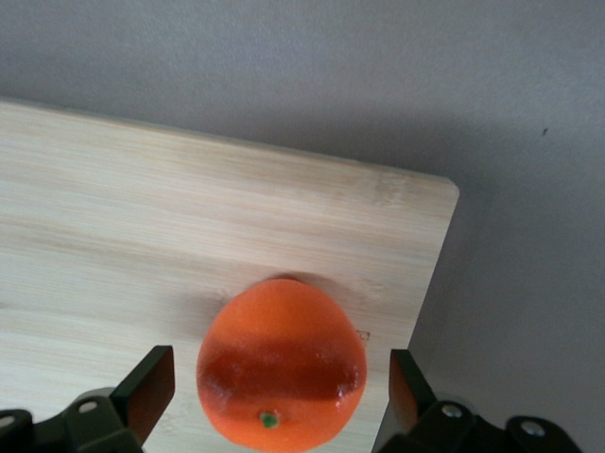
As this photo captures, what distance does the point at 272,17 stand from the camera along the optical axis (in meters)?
0.155

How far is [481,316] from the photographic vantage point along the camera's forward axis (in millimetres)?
205

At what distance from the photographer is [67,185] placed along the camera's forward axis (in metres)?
0.172

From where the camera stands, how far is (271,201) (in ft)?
0.565

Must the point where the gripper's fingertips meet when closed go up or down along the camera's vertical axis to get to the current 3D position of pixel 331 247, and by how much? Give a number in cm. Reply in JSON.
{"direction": "up", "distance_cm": 5.4}

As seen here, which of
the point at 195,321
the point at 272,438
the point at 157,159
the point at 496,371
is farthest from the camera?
the point at 496,371

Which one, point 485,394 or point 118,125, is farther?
point 485,394

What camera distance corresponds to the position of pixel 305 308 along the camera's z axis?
0.511 feet

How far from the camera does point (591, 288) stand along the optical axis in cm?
19.7

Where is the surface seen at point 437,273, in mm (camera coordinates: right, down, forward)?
(71, 23, 196)

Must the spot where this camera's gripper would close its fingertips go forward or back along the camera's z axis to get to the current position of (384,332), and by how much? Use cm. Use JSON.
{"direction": "forward", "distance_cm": 3.2}

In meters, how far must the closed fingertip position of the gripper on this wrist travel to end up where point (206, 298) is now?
0.056

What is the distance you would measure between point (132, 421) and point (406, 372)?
3.64 inches

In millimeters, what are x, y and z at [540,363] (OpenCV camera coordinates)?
(139, 79, 216)

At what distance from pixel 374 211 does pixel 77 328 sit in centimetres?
17.3

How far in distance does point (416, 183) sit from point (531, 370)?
0.144m

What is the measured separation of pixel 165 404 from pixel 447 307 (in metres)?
0.149

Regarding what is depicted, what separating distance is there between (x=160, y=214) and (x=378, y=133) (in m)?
0.111

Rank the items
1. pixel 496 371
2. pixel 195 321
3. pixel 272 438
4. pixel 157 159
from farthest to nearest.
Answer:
pixel 496 371 → pixel 195 321 → pixel 157 159 → pixel 272 438

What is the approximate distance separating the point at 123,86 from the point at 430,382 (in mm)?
232

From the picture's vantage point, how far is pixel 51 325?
0.657 ft

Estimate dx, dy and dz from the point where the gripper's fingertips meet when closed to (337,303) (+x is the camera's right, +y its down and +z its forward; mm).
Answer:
(27, -25, 25)

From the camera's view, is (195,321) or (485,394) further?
(485,394)

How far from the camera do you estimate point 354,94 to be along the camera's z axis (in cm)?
16.5

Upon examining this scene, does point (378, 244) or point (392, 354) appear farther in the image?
point (378, 244)

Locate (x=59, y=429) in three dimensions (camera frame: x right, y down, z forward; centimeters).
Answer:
(-6.8, 5.5, 10.0)

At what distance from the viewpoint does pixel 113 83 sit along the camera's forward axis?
0.165 m
